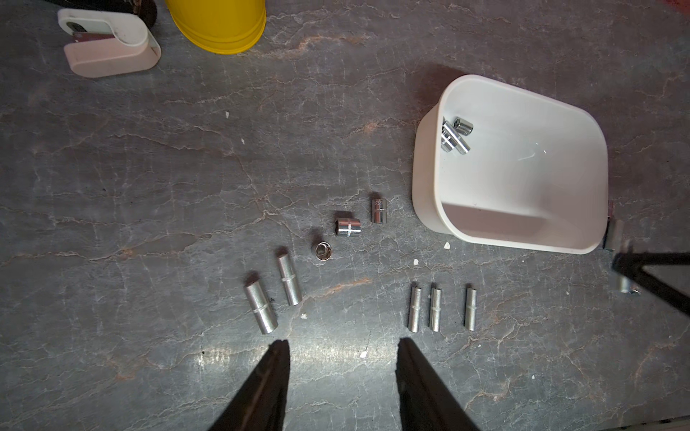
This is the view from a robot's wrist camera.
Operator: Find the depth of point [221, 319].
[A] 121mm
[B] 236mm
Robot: B
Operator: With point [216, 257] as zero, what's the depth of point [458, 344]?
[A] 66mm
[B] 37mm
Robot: A
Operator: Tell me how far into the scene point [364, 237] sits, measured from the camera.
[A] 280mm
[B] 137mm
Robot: A
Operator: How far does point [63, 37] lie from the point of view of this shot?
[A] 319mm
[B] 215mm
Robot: B
